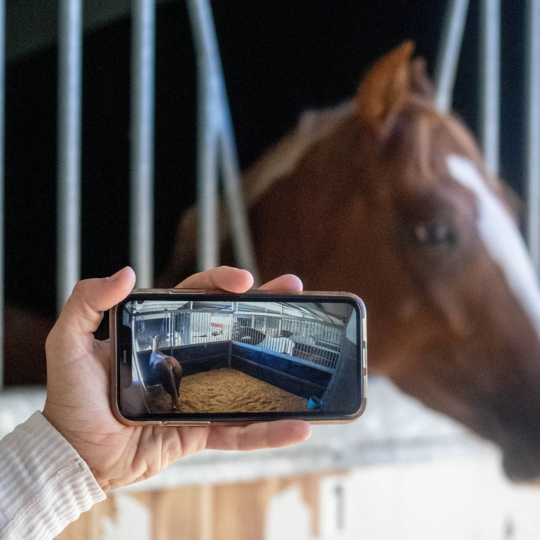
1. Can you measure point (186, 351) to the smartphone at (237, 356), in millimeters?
30 millimeters.
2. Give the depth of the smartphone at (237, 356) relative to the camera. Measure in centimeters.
36.7 centimeters.
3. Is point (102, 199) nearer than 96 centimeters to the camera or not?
Yes.
